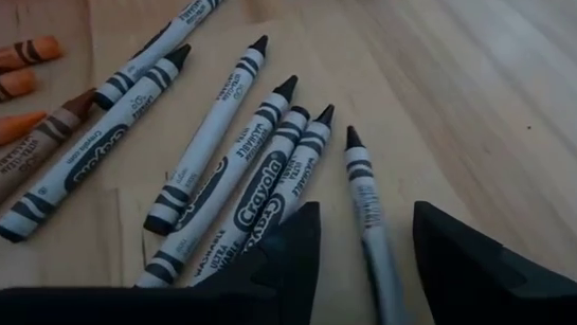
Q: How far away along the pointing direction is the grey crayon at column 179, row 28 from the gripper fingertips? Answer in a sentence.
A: Counting only the direction the gripper points, the grey crayon at column 179, row 28 is ahead of the jaw tips by 7 centimetres.
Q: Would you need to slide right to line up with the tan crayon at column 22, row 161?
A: no
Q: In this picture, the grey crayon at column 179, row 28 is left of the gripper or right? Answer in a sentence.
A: The lateral correction needed for the grey crayon at column 179, row 28 is to the left.
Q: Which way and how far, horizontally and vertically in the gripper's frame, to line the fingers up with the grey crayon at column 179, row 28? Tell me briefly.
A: It's 8 centimetres left and 6 centimetres up.
